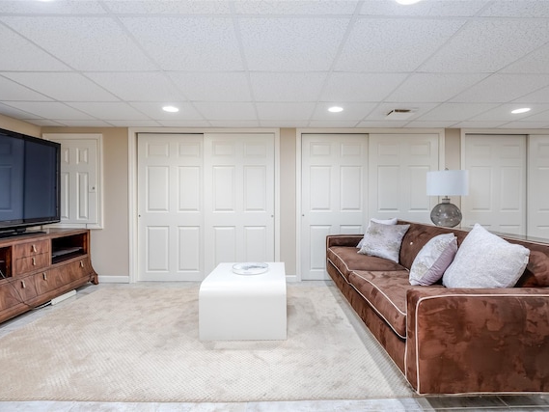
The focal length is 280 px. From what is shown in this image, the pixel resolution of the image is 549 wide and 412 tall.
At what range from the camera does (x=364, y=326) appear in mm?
2467

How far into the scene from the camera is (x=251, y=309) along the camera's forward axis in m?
2.21

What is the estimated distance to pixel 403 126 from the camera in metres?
3.74

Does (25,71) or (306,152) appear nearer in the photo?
(25,71)

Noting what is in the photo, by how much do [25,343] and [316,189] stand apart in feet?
10.9

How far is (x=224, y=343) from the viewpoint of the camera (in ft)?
7.22

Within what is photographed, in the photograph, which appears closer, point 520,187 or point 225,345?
point 225,345

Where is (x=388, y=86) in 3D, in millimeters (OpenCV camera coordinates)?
(991, -1037, 2364)

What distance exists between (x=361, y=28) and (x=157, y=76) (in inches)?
62.4

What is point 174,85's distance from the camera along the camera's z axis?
2.43m

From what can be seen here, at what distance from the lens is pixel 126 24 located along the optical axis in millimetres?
1605

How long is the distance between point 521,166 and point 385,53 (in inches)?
137

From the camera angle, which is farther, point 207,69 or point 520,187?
point 520,187

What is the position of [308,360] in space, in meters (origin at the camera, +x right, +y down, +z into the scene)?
(0.24, 1.09, 1.95)

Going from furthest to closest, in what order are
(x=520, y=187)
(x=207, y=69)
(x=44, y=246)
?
(x=520, y=187) → (x=44, y=246) → (x=207, y=69)

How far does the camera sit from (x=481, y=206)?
3.86 m

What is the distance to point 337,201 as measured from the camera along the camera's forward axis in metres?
3.93

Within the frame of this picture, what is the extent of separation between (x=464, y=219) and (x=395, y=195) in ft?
3.48

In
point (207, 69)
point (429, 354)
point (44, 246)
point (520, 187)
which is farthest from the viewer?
point (520, 187)

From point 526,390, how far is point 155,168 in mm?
4195

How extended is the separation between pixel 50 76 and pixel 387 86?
2754mm

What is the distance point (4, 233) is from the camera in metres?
2.98

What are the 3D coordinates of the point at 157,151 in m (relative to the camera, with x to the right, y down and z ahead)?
(-1.63, -0.76, 3.99)
